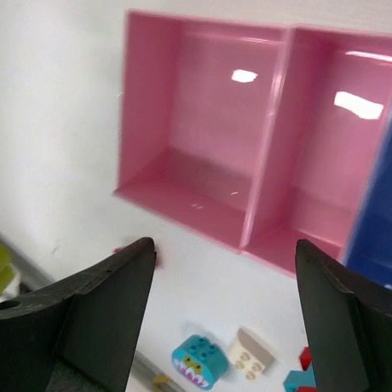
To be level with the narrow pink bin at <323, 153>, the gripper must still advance 0.13 m.
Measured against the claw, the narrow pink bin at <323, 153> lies right.
